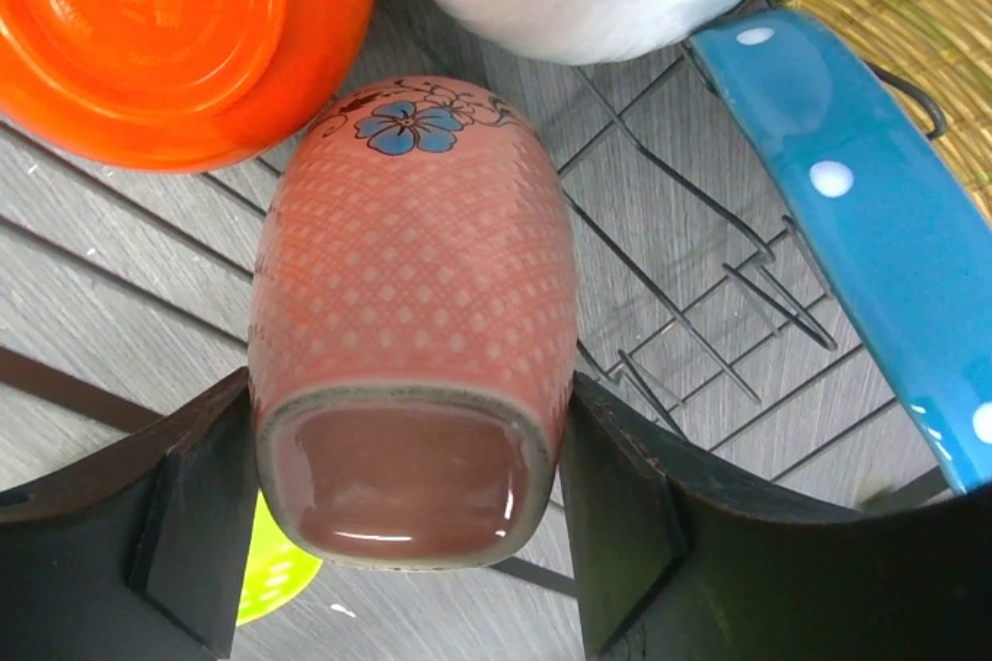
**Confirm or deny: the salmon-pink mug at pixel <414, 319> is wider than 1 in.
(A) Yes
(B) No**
A

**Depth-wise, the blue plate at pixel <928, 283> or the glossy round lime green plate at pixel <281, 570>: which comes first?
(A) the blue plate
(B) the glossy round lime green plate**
A

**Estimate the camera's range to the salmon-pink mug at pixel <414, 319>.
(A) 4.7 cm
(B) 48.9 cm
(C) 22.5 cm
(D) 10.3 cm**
D

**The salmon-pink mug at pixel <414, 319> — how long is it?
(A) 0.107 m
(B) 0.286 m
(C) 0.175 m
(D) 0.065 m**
A

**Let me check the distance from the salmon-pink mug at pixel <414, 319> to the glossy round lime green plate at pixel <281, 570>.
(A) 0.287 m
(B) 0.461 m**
A

